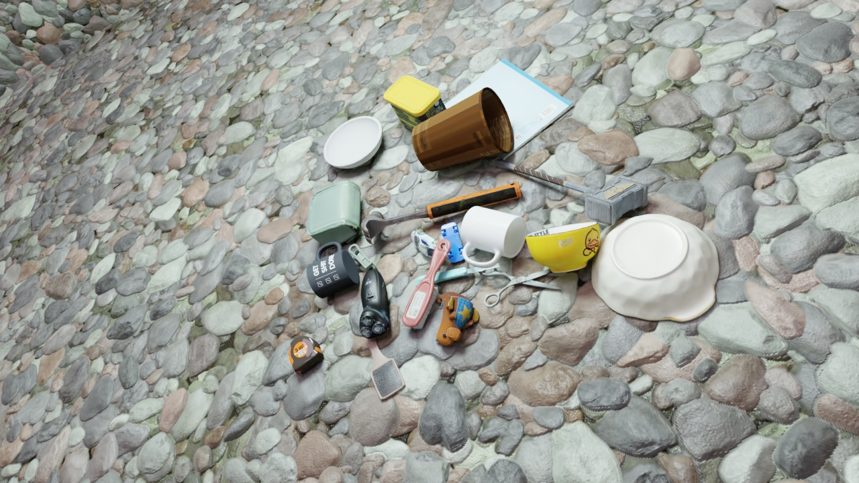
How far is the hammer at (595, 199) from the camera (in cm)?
110.6
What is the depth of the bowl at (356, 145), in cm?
140.7
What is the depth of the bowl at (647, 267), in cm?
94.1
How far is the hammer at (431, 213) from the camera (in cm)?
116.5
